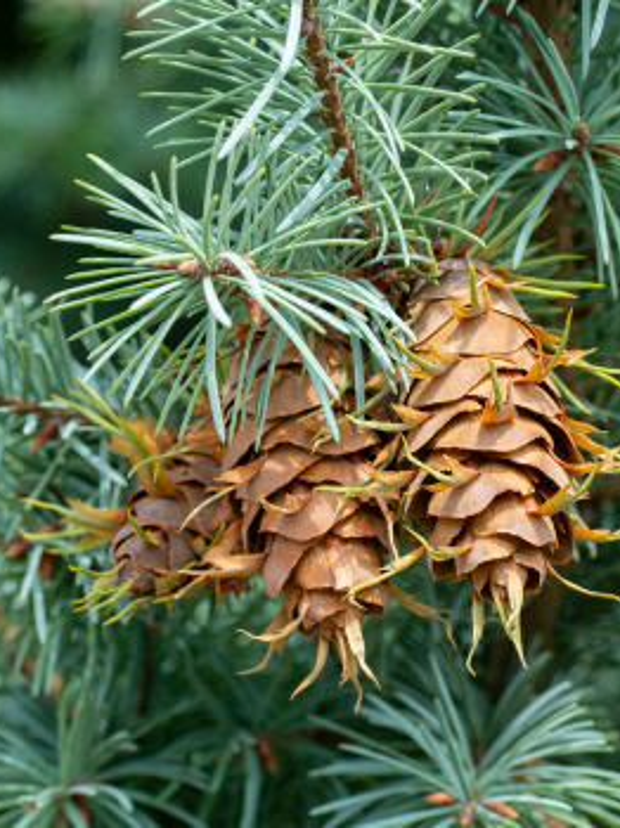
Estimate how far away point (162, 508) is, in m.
0.582
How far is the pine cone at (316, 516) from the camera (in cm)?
56.9
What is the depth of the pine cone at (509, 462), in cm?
56.4
